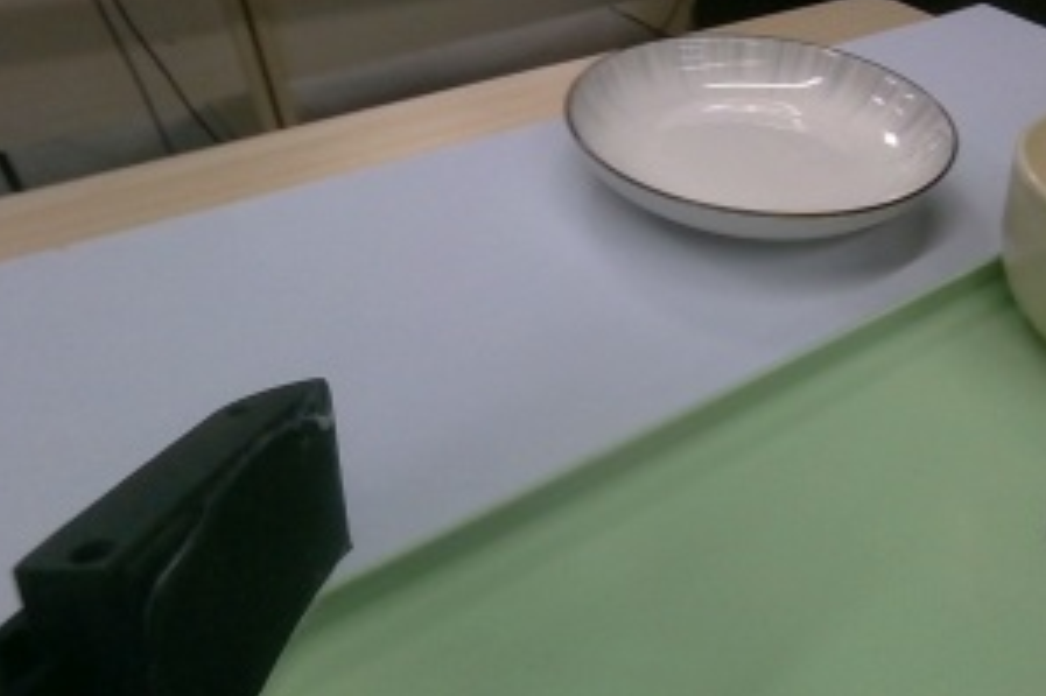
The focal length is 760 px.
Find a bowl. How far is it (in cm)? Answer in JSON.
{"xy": [760, 138], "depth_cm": 38.7}
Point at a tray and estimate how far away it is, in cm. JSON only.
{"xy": [774, 596], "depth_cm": 20.7}
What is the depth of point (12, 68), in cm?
113.2
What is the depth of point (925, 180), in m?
0.329
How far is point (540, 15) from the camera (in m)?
1.574
